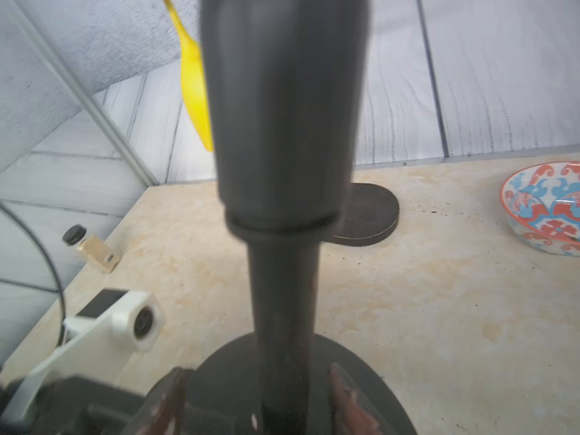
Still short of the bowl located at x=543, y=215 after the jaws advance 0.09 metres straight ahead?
yes
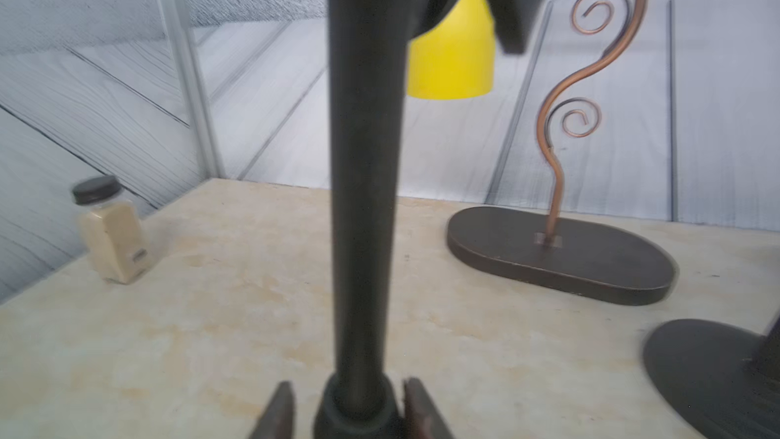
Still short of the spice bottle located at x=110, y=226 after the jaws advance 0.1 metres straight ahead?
yes
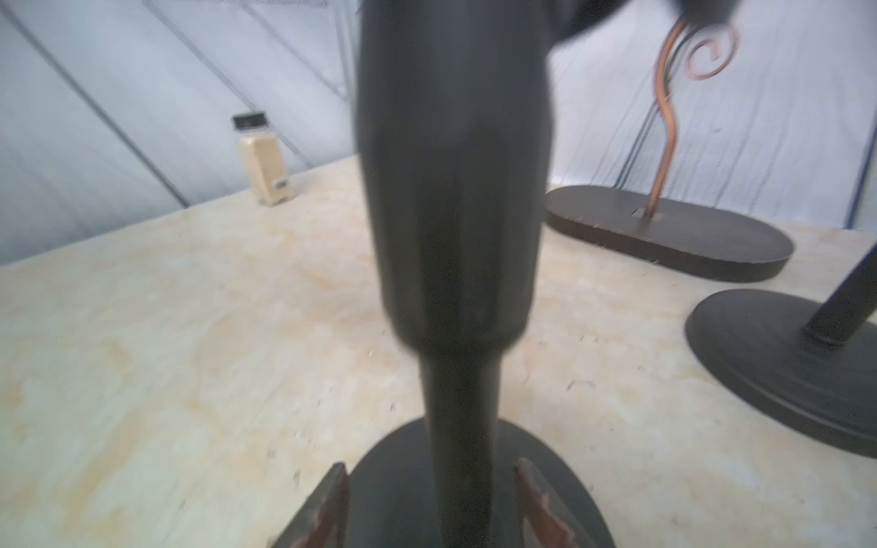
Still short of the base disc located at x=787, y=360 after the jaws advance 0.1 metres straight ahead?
no
